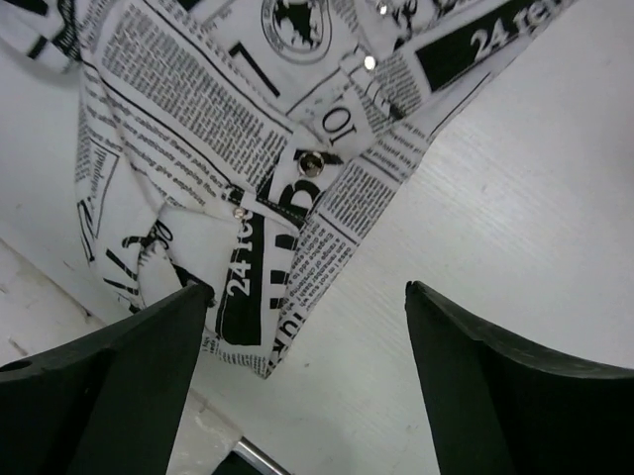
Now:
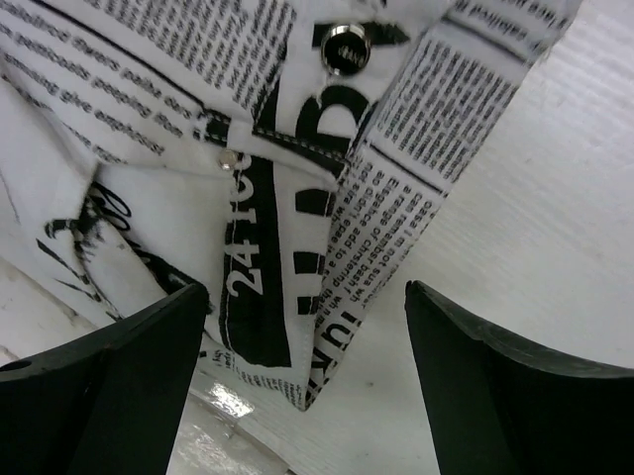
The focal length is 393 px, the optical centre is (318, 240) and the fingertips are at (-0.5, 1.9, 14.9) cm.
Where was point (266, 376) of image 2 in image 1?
[242, 353]
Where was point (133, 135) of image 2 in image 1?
[191, 193]
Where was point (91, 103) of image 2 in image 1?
[172, 173]
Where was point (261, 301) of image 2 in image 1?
[248, 299]
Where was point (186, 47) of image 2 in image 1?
[226, 151]
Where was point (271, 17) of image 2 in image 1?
[274, 142]
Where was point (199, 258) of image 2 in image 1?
[212, 270]
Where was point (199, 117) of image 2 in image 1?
[227, 187]
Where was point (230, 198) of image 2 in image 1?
[237, 235]
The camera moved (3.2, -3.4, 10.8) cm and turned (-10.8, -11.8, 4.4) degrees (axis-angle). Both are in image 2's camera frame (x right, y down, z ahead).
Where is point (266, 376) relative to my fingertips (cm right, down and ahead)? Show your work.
In image 1: (242, 353)
Lens distortion: small
Corrected for the turn = (242, 353) rotated by (10.8, 11.8, -4.4) degrees = (331, 277)
Shift in y = 277 - 376 = -99 px
Pixels from centre = 277 - 240 = 37 px
Depth = (focal length * move down - pixels from centre * move ahead) / shift = (393 * (-3.4) - 37 * 10.8) / (-99) = (-1336.2 - 399.6) / (-99) = -1735.8 / (-99) = 17.5 cm
Right of the camera = (x - centre x) * depth / focal length = (266 - 318) * 17.5 / 393 = -2.3 cm
Down from the camera = (y - centre y) * depth / focal length = (376 - 240) * 17.5 / 393 = 6.1 cm
From the fingertips = (right, down, depth) - fingertips = (-2.3, 6.1, 17.5) - (-0.5, 1.9, 14.9) = (-1.8, 4.2, 2.6) cm
Between the fingers? no
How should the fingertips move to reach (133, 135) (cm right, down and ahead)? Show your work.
In image 1: (191, 193)
Lens distortion: small
Corrected for the turn = (191, 193) rotated by (10.8, 11.8, -4.4) degrees = (267, 126)
Shift in x = 267 - 133 = 134 px
Pixels from centre = 267 - 318 = -51 px
Depth = (focal length * move right - pixels from centre * move ahead) / shift = (393 * 3.2 - (-51) * 10.8) / 134 = (1257.6 - (-550.8)) / 134 = 1808.4 / 134 = 13.5 cm
Right of the camera = (x - centre x) * depth / focal length = (133 - 318) * 13.5 / 393 = -6.4 cm
Down from the camera = (y - centre y) * depth / focal length = (135 - 240) * 13.5 / 393 = -3.6 cm
From the fingertips = (right, down, depth) - fingertips = (-6.4, -3.6, 13.5) - (-0.5, 1.9, 14.9) = (-5.9, -5.5, -1.4) cm
Between the fingers? no
